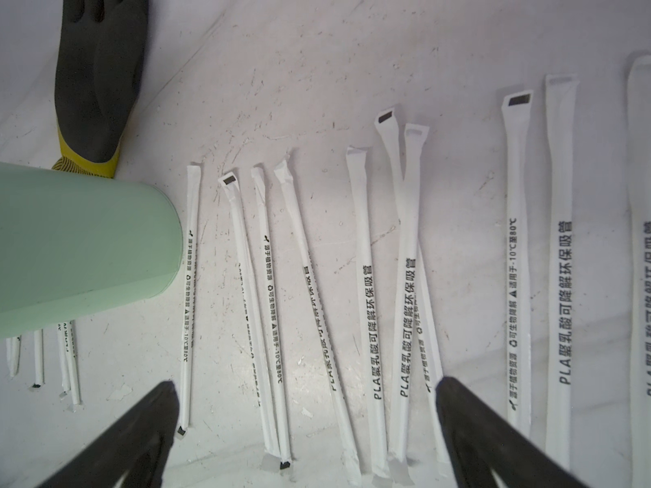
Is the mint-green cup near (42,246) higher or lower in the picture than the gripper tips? Higher
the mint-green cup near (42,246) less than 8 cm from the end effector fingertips No
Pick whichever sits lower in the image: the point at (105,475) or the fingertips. The point at (105,475)
